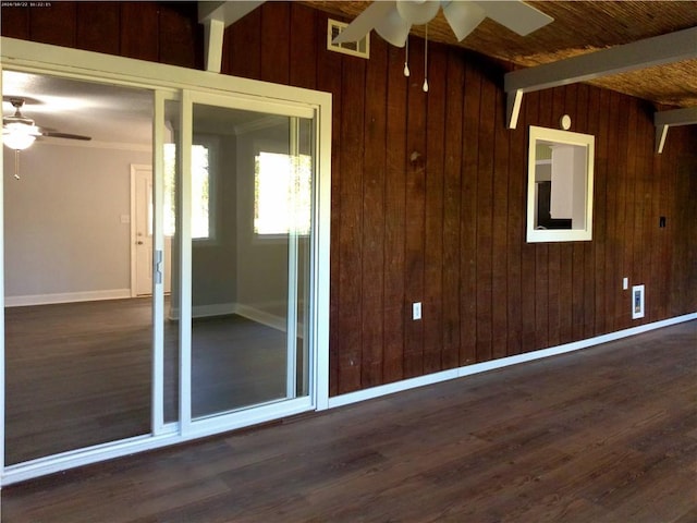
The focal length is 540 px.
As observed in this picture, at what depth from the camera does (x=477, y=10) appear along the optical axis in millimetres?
2275

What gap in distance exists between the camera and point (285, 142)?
11.0 ft

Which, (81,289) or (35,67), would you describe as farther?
(81,289)

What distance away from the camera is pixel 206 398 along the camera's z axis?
10.4 feet

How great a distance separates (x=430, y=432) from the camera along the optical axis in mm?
3199

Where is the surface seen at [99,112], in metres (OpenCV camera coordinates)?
(-2.63, -1.57, 5.70)

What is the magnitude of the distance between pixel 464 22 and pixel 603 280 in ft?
12.8

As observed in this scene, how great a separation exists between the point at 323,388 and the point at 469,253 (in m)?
1.63

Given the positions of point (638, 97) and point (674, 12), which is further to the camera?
point (638, 97)

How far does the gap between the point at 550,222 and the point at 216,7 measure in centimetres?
485

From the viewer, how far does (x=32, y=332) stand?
563 centimetres

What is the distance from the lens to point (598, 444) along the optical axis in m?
3.03

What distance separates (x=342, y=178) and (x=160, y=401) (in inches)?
68.6

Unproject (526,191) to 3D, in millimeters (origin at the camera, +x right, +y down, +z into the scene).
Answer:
(1524, -601, 4605)

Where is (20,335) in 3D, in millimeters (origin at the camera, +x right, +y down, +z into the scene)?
(-3369, 754, 5520)

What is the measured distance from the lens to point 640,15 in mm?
3312

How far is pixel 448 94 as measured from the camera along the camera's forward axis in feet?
13.3

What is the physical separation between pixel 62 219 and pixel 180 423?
5756mm

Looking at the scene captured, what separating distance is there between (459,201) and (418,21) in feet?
6.62

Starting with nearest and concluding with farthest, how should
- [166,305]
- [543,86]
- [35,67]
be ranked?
[35,67], [166,305], [543,86]

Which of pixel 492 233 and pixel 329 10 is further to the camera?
pixel 492 233

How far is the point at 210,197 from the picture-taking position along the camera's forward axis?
10.1 feet

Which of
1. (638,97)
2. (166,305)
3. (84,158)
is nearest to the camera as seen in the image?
(166,305)
